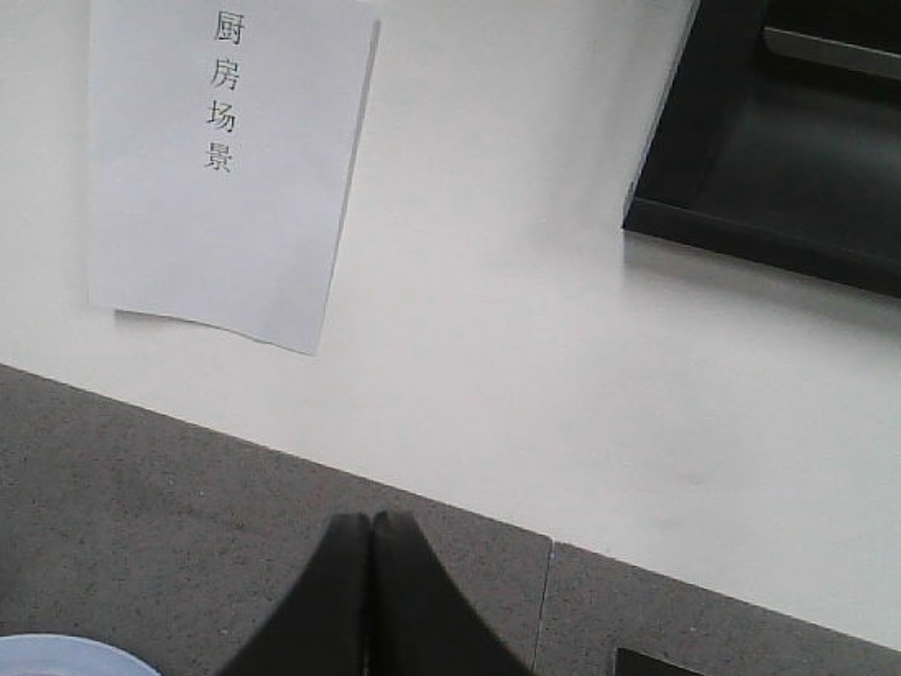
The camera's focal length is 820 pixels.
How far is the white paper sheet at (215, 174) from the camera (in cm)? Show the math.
Physical size: about 21.1 cm
Opposite edges: (91, 174), (347, 176)
Size in pixels = sqrt((347 - 91)^2 + (176 - 174)^2) = 256 px
Distance from the camera = focal length * physical size / size in pixels = 820 * 21.1 / 256 = 67.6 cm
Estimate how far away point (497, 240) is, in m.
0.621
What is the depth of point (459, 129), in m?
0.590
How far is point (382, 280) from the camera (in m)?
0.666
